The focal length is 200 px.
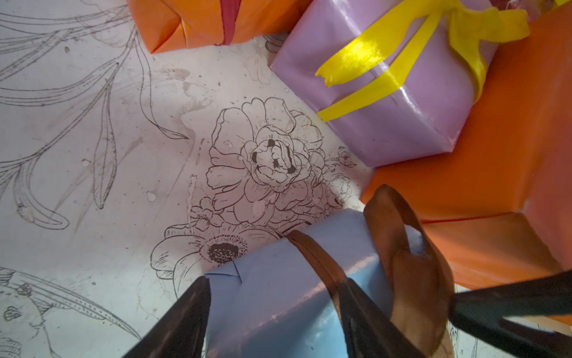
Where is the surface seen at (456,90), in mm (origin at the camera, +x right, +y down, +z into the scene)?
(126, -56, 140)

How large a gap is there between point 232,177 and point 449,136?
158 mm

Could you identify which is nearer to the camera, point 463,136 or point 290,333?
point 290,333

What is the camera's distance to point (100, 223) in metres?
0.135

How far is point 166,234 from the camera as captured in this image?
0.481 feet

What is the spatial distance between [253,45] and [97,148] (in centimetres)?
14.2

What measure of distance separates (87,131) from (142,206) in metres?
0.058

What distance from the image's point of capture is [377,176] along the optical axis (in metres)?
0.203

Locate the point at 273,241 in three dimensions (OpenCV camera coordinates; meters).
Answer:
(-0.003, 0.053, 0.172)

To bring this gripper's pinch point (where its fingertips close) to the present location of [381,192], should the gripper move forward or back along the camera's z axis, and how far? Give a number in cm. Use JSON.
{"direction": "forward", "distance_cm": 3.8}

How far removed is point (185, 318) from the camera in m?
0.069

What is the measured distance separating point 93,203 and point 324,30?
0.182 m

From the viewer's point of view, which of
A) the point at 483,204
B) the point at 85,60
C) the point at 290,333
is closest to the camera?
the point at 290,333

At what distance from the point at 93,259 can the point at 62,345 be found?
5.0 centimetres

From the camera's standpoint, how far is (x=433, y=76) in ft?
0.439

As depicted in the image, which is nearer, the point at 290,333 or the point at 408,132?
the point at 290,333

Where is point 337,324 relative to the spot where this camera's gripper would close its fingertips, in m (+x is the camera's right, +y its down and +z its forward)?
(0.029, 0.017, 0.001)

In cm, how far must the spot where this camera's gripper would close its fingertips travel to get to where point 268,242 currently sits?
7.6

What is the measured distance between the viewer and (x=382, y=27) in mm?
116

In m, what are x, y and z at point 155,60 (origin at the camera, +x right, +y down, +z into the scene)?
(-0.091, -0.081, 0.151)

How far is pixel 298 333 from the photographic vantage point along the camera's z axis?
9.0 centimetres

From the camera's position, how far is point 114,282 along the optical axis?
13.5 cm

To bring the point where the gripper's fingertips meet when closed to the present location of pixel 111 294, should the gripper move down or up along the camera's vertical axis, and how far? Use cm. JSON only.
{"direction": "down", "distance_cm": 2.5}

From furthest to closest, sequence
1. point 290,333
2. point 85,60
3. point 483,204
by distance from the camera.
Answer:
point 85,60 → point 483,204 → point 290,333

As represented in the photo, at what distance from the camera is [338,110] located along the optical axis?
0.535ft

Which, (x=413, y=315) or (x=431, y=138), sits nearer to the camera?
(x=413, y=315)

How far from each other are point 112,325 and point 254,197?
12.4 cm
